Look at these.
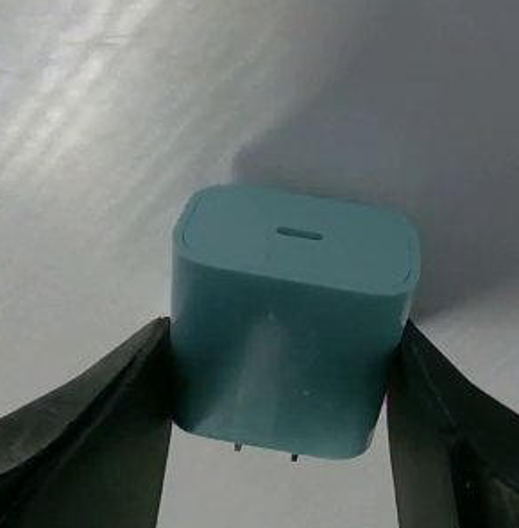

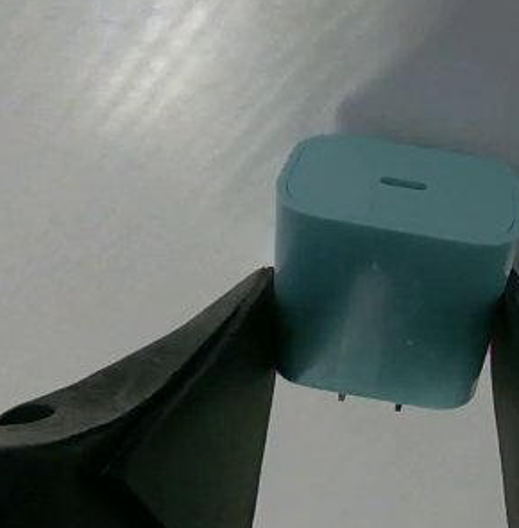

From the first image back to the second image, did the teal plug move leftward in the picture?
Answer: no
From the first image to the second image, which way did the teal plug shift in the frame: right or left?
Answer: right
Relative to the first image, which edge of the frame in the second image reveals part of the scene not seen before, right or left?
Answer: left
